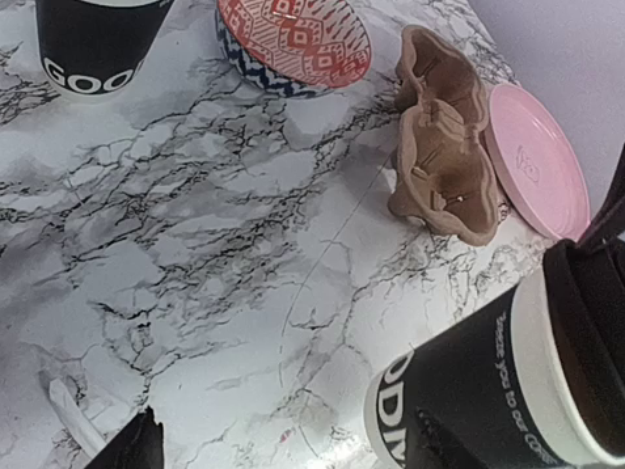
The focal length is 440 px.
the brown cup carrier at (447, 189) fingertip range ... 30.4 cm
